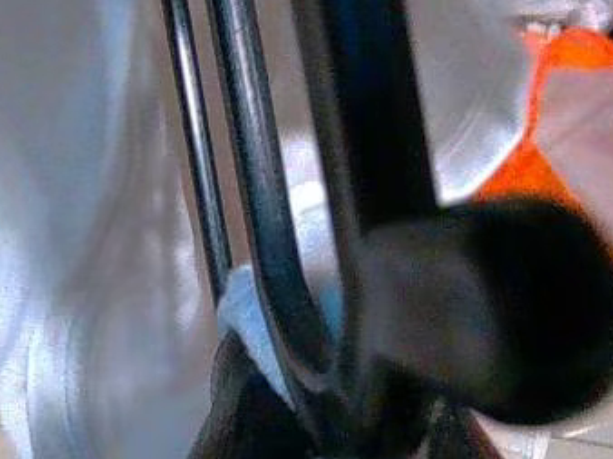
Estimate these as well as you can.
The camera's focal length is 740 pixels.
1. What distance is the spot at [414, 296] from the camera at?
~2.1 in.
2. Please tell me the depth of the spot at [550, 122] as seen from the camera.
~31.0 in.
3. Where along the depth axis is the spot at [262, 380], counting from the camera?
~2.8 in.
4. What depth would a depth sensor at the camera report for the spot at [604, 300]?
~2.0 in.
5. Which is the far one, the spot at [552, 117] or the spot at [414, 233]?
The spot at [552, 117].
6. Checking: how far is the spot at [568, 233] from my camera right now?
~2.0 in.
